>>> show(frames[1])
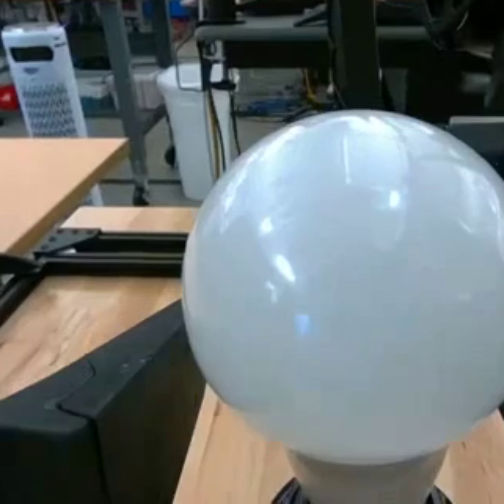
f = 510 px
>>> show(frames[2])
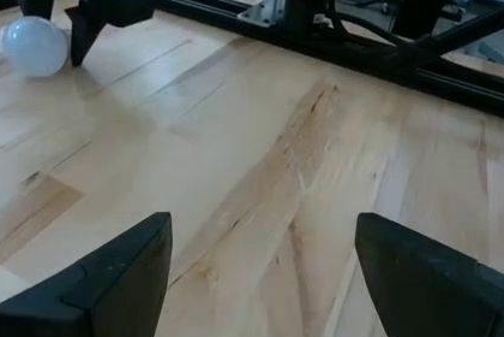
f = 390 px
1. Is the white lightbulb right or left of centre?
left
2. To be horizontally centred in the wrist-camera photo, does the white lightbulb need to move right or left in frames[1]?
left
